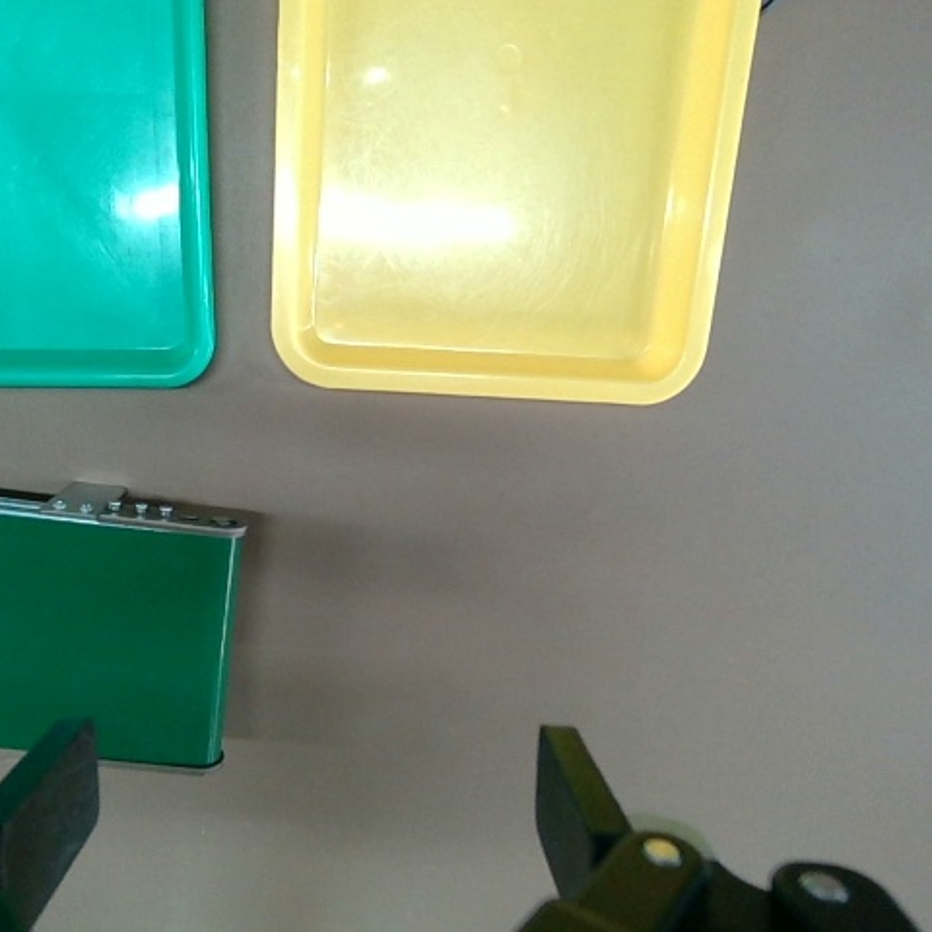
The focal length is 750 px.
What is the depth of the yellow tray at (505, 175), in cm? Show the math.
Real size ≈ 26.5 cm
Opposite edges: (275, 190), (726, 202)
Size in the image = √((726 - 275)² + (202 - 190)²) = 451 px
Distance = focal length · real size / size in the image = 750 · 26.5 / 451 = 44.1 cm
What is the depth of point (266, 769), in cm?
53.8
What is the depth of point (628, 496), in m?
0.503
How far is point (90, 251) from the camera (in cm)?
45.4
